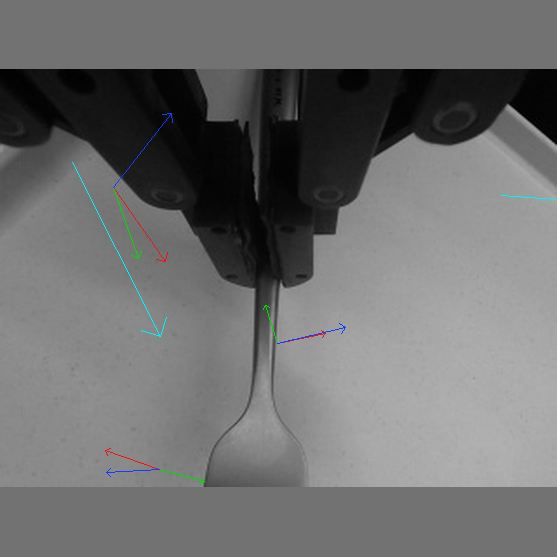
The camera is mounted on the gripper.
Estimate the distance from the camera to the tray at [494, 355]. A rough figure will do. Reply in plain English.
The tray at [494, 355] sits 0.15 m from the camera.

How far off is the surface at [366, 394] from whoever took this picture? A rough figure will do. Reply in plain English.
Measured from the camera, the surface at [366, 394] is 0.13 m away.

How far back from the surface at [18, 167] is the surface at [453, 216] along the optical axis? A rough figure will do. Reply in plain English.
The difference in camera distance, the surface at [453, 216] minus the surface at [18, 167], is 0.03 m.

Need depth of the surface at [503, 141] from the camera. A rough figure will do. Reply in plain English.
Along the camera's viewing axis, the surface at [503, 141] is 0.17 m out.

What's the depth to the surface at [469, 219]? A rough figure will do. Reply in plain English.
The picture puts the surface at [469, 219] at a depth of 0.16 m.

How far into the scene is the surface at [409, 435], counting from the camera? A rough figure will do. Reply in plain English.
The depth of the surface at [409, 435] is 0.13 m.

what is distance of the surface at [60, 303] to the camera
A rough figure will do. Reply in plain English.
From the viewpoint of this photo, the surface at [60, 303] is 0.12 m away.

